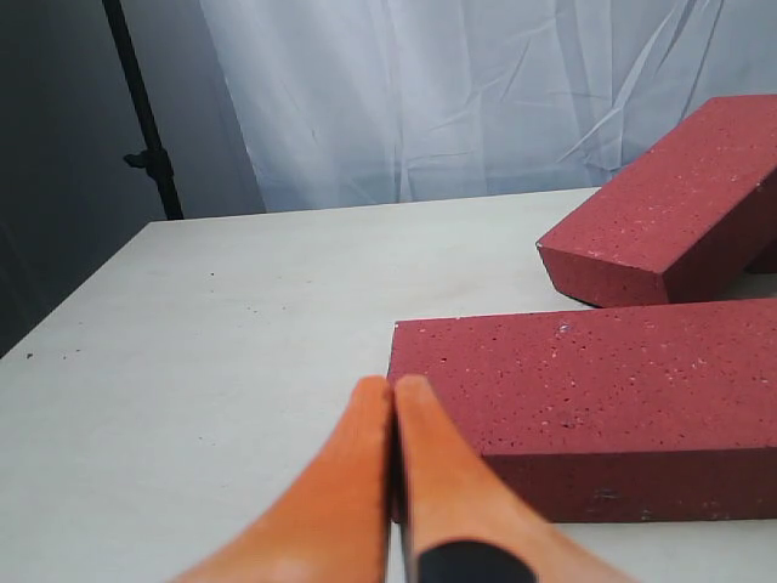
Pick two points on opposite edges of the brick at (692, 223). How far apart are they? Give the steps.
True span: about 12.5 cm
Endpoints: (639, 158), (736, 276)
Span in the image = sqrt((736 - 639)^2 + (276 - 158)^2) = 153 px
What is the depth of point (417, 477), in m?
0.080
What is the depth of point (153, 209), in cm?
85.7
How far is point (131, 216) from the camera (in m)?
0.871
